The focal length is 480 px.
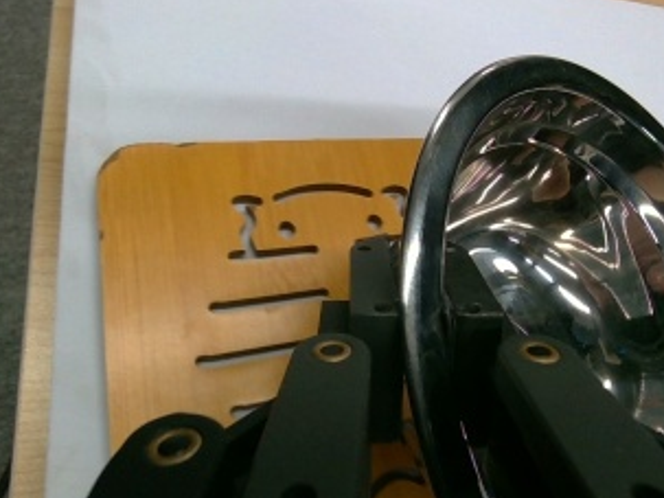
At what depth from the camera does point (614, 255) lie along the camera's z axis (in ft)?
0.535

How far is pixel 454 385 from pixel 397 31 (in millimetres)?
189

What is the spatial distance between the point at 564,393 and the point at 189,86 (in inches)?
6.43

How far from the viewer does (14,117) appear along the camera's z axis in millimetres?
949

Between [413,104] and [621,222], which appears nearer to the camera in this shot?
[621,222]

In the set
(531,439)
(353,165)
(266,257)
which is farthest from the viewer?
(353,165)

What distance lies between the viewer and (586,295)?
0.533ft

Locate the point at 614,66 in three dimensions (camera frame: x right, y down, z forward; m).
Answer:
(0.159, -0.102, 0.256)

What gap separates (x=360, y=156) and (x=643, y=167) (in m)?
0.100

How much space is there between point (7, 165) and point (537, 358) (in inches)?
41.54

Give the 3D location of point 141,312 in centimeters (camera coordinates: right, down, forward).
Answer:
(-5.3, 1.8, 13.6)

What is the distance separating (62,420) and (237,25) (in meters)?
0.155

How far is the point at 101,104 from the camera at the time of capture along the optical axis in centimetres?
16.6

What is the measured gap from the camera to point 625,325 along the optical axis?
159 mm

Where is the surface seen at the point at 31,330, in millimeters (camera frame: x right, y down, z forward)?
(-91, 25, 150)

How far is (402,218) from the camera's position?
17.1cm

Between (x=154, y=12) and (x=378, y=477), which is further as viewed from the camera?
(x=154, y=12)

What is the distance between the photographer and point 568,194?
16.4 cm

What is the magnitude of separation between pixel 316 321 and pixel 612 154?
11.6cm

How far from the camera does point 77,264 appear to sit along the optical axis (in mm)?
143

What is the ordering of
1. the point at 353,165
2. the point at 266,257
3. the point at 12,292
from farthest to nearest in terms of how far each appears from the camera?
the point at 12,292 > the point at 353,165 > the point at 266,257

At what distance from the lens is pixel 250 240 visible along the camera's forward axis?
0.152 meters

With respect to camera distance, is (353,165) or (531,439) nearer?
(531,439)
